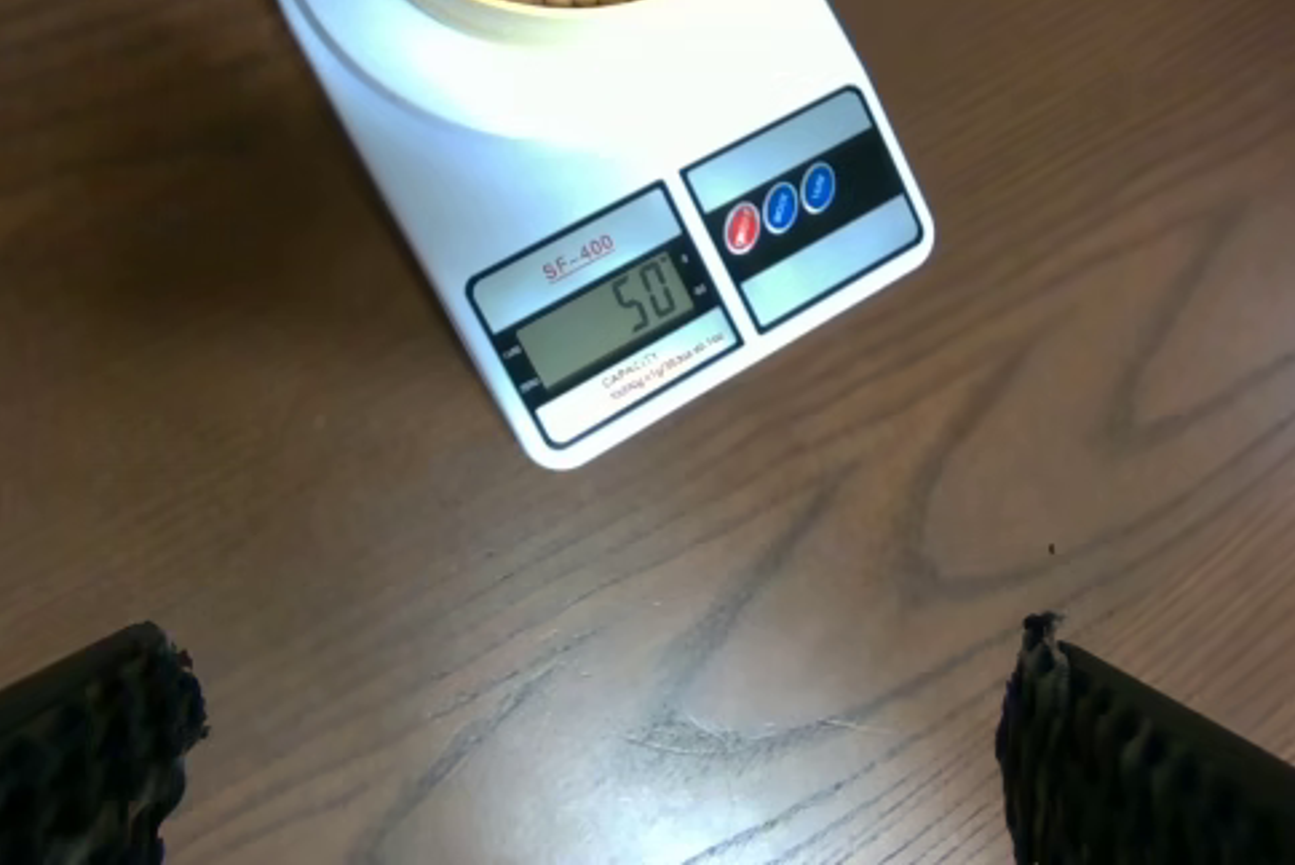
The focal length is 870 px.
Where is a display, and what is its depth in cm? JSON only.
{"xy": [638, 301], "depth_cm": 25.4}
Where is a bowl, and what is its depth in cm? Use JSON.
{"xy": [488, 17], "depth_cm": 20.0}
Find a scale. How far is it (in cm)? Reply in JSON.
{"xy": [648, 191], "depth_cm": 25.5}
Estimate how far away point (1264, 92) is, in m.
0.333
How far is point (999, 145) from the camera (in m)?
0.307
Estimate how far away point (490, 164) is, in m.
0.244
